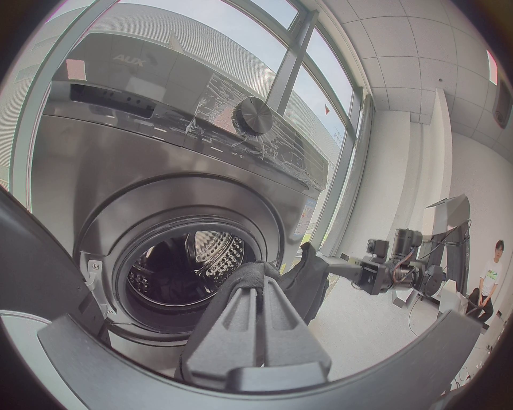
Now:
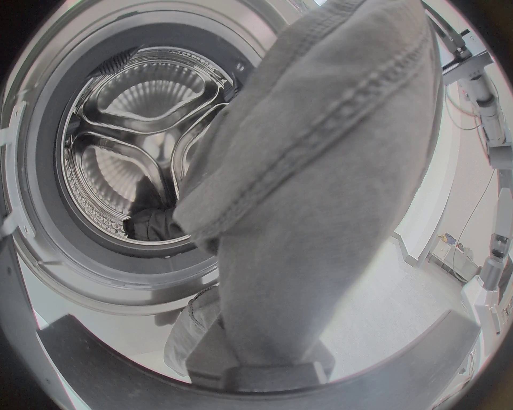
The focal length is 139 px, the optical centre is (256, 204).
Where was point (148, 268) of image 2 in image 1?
[178, 324]
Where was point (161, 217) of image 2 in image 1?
[178, 282]
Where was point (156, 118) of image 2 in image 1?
hidden
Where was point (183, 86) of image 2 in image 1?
hidden
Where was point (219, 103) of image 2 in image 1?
hidden
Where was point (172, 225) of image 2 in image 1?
[186, 289]
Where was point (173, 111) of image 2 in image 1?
hidden
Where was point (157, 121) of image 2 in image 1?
hidden
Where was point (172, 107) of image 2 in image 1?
hidden
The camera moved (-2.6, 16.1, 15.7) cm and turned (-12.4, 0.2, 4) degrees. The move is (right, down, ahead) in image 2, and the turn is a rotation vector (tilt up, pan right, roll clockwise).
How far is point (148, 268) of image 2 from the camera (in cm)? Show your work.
In image 1: (178, 324)
Lens distortion: too large to triangulate
Depth ≈ 15.1 cm
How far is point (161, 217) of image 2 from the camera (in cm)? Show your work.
In image 1: (178, 282)
Lens distortion: too large to triangulate
Depth ≈ 27.7 cm
